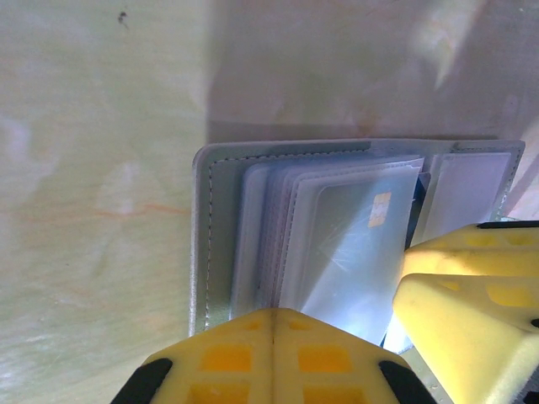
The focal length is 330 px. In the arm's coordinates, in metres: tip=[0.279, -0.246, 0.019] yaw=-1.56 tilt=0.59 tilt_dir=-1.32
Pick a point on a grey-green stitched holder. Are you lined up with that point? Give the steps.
Grey-green stitched holder: pixel (221, 164)
Spot straight below the gripper: (273, 305)
Offset right in the picture ≈ -0.011 m
Offset up in the picture ≈ 0.041 m
Picture right, in the arm's axes = (cos(yaw), sin(yaw)) = (cos(-1.56), sin(-1.56)) = (0.011, -1.000)
Picture up, in the arm's axes = (-sin(yaw), cos(yaw)) = (1.000, 0.011)
Move = offset right × picture right + offset up × picture up = -0.011 × (0.011, -1.000) + 0.041 × (1.000, 0.011) = (0.041, 0.011) m
New position = tip + move = (0.279, -0.246) + (0.041, 0.011) = (0.320, -0.235) m
Length of the move = √(0.041² + 0.011²) = 0.042 m
Lined up (within 0.02 m)? 0.042 ≥ 0.02, so no
